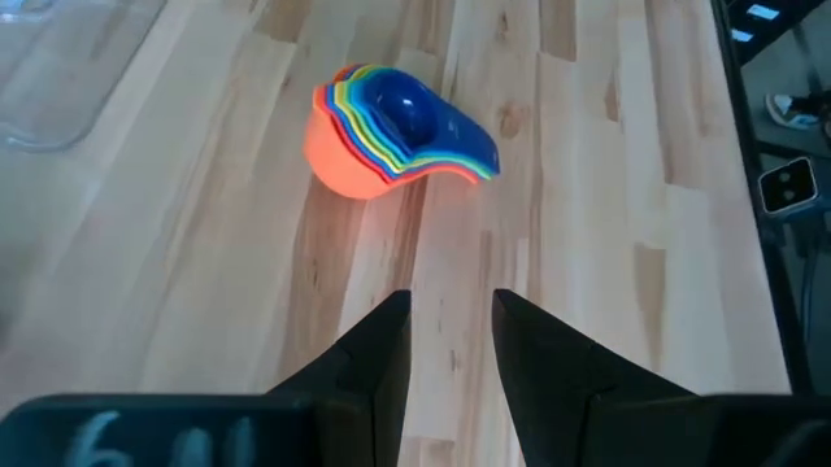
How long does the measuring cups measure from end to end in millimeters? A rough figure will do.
114 mm
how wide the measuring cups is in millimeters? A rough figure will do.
75 mm
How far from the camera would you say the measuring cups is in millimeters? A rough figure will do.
254 mm
